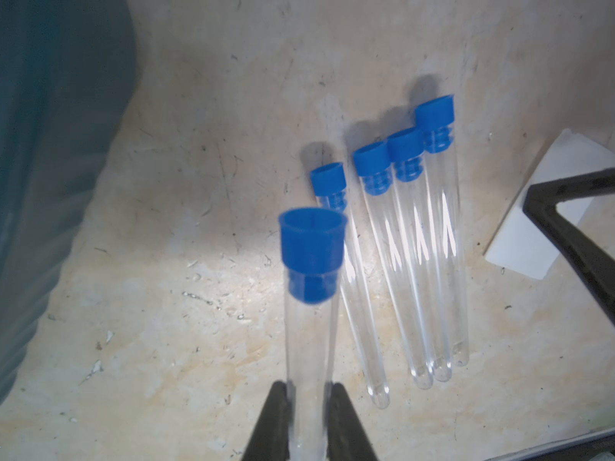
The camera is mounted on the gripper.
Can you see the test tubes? Yes
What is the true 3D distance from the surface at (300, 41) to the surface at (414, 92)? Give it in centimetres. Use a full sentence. The straight-line distance between the surface at (300, 41) and the surface at (414, 92) is 5.5 cm.
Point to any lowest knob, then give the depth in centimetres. I don't see any lowest knob in this image.
